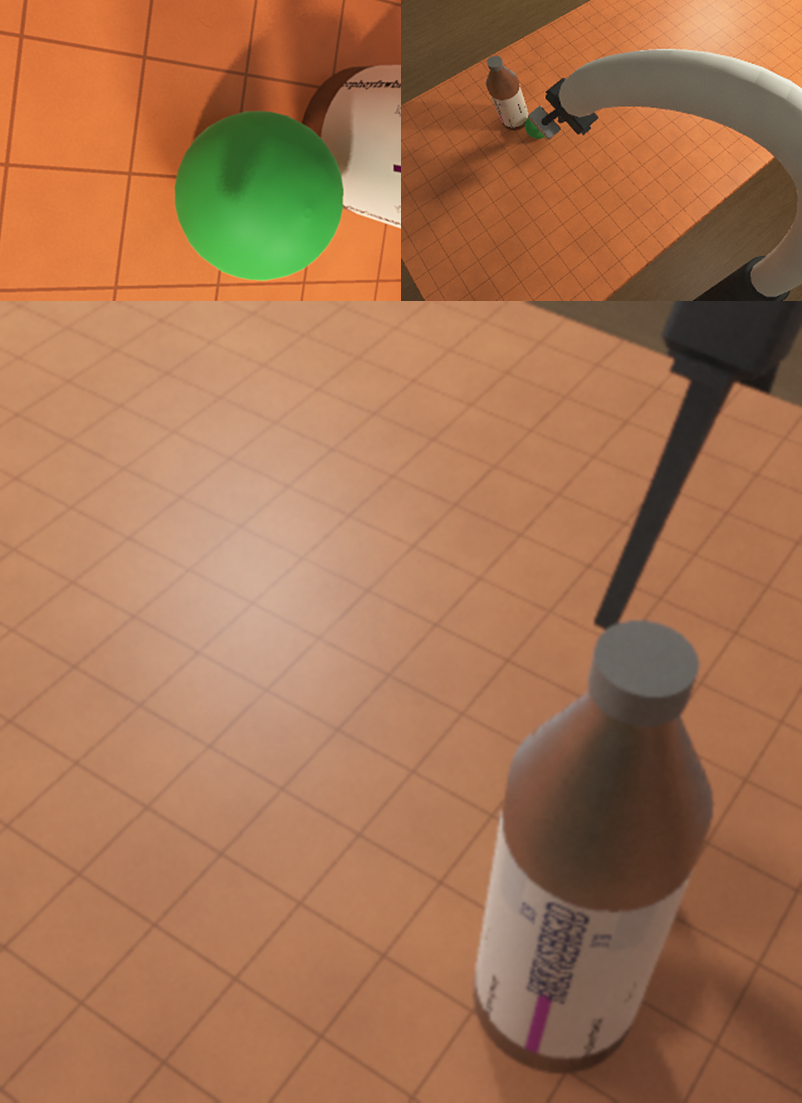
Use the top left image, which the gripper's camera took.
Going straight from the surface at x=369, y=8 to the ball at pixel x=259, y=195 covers 13 centimeters.
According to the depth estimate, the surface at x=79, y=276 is 20 centimeters from the camera.
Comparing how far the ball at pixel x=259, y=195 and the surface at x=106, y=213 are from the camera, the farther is the surface at x=106, y=213.
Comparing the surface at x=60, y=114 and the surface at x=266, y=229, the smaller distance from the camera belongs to the surface at x=266, y=229.
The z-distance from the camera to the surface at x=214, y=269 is 22 centimeters.
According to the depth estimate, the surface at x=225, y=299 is 23 centimeters from the camera.
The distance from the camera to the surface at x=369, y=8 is 24 centimeters.
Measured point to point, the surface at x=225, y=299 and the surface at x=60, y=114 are 11 centimeters apart.
